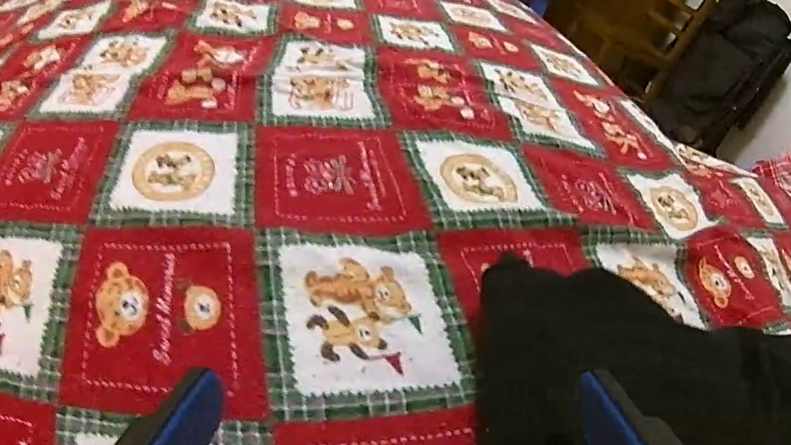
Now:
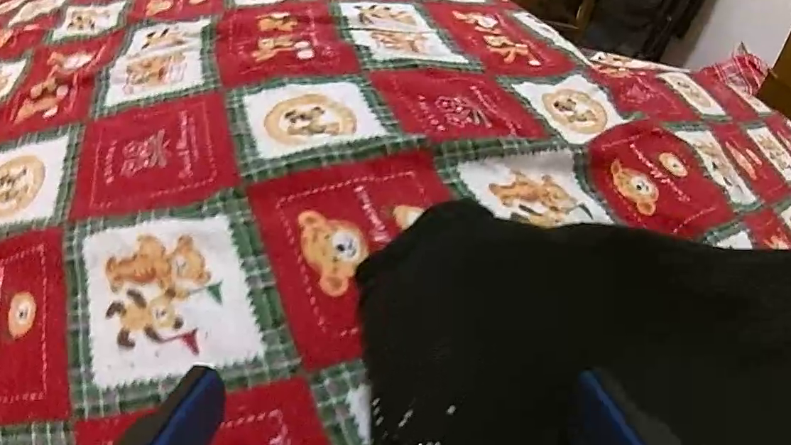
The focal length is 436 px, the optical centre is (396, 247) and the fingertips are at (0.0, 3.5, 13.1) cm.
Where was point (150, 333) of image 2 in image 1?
[355, 350]
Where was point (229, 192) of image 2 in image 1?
[422, 234]
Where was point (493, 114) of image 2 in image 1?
[617, 202]
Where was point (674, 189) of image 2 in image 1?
[743, 288]
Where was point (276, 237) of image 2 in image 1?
[465, 283]
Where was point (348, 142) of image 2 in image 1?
[518, 210]
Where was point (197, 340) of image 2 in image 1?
[401, 363]
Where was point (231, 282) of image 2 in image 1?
[429, 316]
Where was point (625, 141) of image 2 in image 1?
[711, 241]
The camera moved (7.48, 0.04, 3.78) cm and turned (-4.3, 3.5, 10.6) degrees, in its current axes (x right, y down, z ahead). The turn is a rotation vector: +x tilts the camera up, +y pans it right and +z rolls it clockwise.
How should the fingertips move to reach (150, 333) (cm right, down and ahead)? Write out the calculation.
In image 1: (355, 350)
Lens distortion: too large to triangulate
Depth by eye: about 14.9 cm
Right of the camera: about -9.7 cm
Down from the camera: about 3.4 cm
Offset = (right, down, depth) - fingertips = (-9.7, 3.4, 14.9) - (0.0, 3.5, 13.1) = (-9.7, -0.1, 1.8) cm
If I closed now, would that point be between the fingertips? no
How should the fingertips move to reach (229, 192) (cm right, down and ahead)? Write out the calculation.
In image 1: (422, 234)
Lens distortion: small
Without the rotation = (422, 234) rotated by (4.3, -3.5, -10.6) degrees = (390, 199)
Parallax in x = 390 - 229 = 161 px
Pixels from centre = 390 - 396 = -6 px
Depth = (focal length * move right - pixels from centre * move ahead) / parallax = (436 * 7.48 - (-6) * 3.78) / 161 = (3261.28 - (-22.68)) / 161 = 3283.96 / 161 = 20.4 cm
Right of the camera: about -8.3 cm
Down from the camera: about -2.8 cm
Offset = (right, down, depth) - fingertips = (-8.3, -2.8, 20.4) - (0.0, 3.5, 13.1) = (-8.3, -6.3, 7.3) cm
If I closed now, would that point be between the fingertips? no
